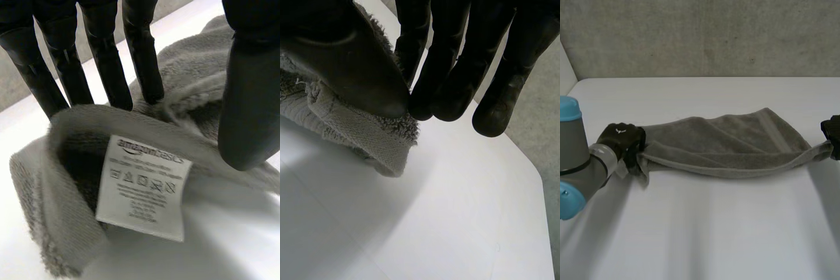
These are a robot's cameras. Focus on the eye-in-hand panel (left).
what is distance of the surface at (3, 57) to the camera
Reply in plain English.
0.527 meters or so.
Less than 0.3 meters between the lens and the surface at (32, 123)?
No.
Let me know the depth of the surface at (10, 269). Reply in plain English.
0.216 meters, roughly.
